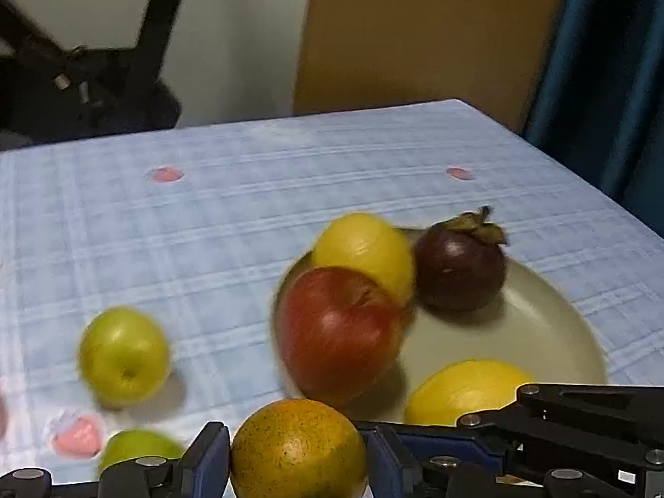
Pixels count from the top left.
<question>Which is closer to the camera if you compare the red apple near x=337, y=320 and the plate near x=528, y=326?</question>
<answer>The red apple.</answer>
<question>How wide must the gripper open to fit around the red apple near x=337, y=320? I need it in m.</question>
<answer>0.058 m.</answer>
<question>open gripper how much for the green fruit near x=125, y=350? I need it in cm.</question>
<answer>4.2 cm.</answer>
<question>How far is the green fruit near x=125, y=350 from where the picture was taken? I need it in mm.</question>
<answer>238 mm.</answer>
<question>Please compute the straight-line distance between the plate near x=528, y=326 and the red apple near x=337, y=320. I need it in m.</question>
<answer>0.161 m.</answer>
